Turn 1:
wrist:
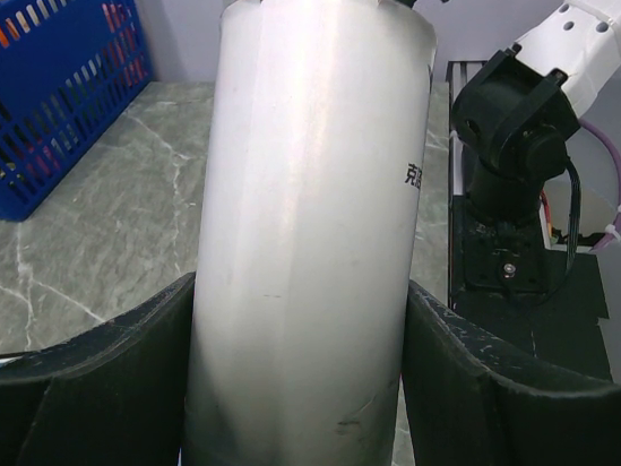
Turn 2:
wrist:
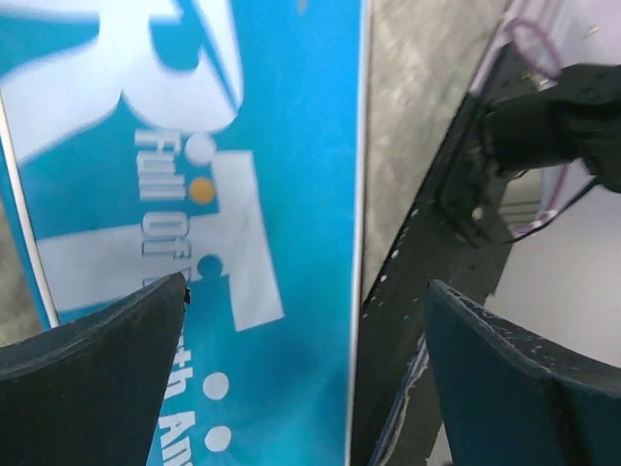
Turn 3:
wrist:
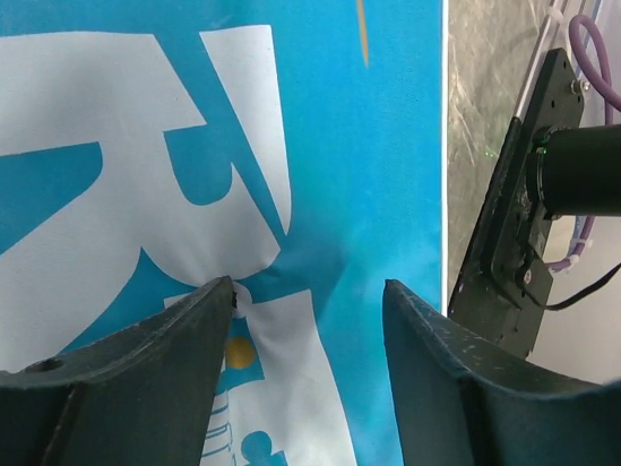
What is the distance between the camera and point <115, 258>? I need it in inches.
Estimated at 5.5 inches.
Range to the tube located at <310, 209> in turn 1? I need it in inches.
The camera is 3.9 inches from the tube located at <310, 209> in turn 1.
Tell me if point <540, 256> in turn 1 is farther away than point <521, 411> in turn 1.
Yes
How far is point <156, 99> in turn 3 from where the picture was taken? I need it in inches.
The depth is 5.6 inches.
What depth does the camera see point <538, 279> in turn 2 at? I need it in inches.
Looks like 17.3 inches.
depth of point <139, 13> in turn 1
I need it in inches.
26.6 inches, roughly.
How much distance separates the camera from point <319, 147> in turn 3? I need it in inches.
Roughly 6.7 inches from the viewpoint.
